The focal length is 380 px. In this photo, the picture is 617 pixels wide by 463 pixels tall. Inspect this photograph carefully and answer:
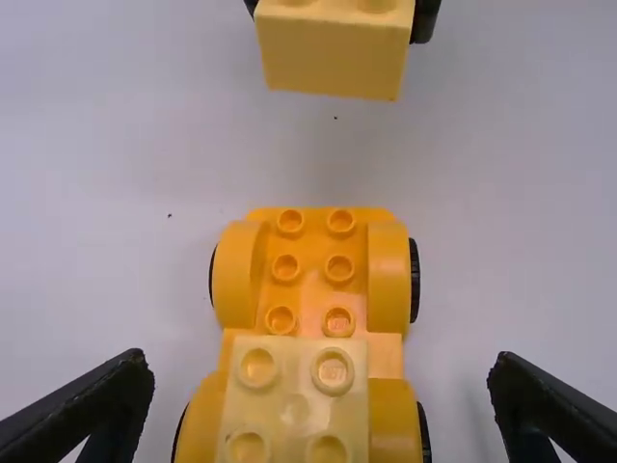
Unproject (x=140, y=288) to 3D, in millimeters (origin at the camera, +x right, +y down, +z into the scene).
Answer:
(-66, 20, 140)

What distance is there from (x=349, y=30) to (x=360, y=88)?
0.044 feet

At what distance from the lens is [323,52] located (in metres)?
0.080

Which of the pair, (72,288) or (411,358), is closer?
(411,358)

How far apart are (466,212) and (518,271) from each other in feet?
0.092

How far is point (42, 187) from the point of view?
168 millimetres

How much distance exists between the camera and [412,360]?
119mm

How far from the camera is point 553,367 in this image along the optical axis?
11.5 cm

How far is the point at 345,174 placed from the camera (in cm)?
15.7

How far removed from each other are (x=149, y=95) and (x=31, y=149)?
0.202 feet

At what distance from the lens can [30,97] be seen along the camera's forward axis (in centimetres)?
19.9

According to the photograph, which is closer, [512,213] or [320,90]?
[320,90]

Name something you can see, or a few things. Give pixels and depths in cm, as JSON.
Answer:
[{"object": "pale yellow block", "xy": [294, 399], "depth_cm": 8.0}]

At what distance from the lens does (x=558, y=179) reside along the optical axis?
0.480ft

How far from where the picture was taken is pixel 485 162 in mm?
153

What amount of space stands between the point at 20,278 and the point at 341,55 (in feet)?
0.491

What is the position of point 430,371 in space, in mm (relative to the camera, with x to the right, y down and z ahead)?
(36, 43, 117)

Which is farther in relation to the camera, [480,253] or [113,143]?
[113,143]
